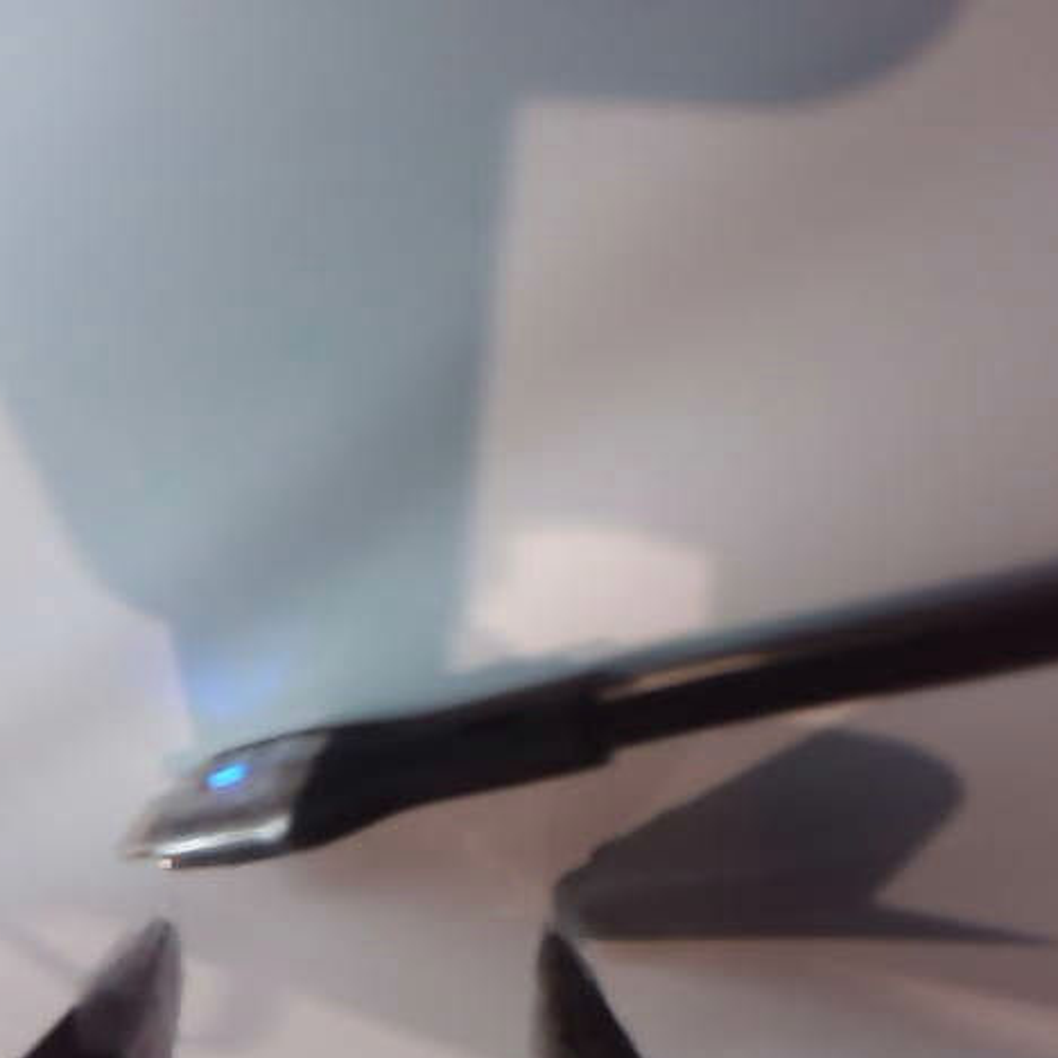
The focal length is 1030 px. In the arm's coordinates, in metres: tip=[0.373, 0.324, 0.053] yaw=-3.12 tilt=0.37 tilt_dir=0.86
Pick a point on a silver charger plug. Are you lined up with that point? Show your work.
Silver charger plug: pixel (227, 805)
Going straight down, the gripper lands at: (386, 834)
Error right in the image: about -0.013 m
Error up in the image: about 0.008 m
Image right, in the arm's axes = (cos(yaw), sin(yaw)) = (cos(-3.12), sin(-3.12)) = (-1.000, -0.022)
Image up, in the arm's axes = (-sin(yaw), cos(yaw)) = (0.022, -1.000)
Move = error right * image right + error up * image up = -0.013 * (-1.000, -0.022) + 0.008 * (0.022, -1.000) = (0.013, -0.008) m
Target = tip + move = (0.373, 0.324) + (0.013, -0.008) = (0.386, 0.316) m
Distance to move = sqrt(0.013^2 + (-0.008)^2) = 0.015 m
Lined up (within 0.02 m)? 0.015 < 0.02, so yes
